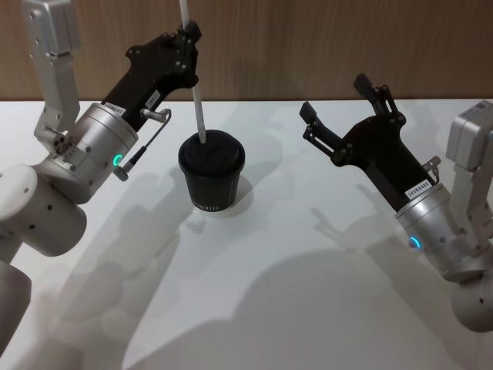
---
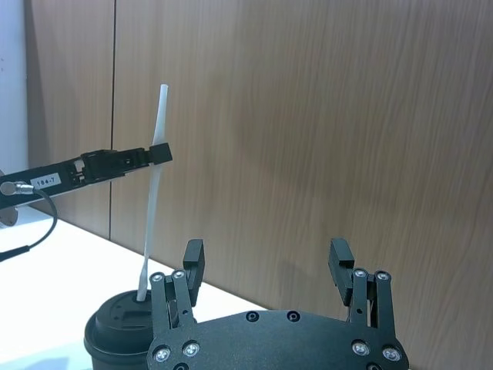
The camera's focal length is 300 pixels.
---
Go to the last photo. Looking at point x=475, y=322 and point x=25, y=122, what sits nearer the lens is point x=475, y=322.
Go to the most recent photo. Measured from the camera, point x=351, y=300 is 14 centimetres away.
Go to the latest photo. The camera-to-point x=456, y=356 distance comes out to 34 centimetres.
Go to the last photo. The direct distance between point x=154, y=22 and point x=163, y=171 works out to 27 centimetres.
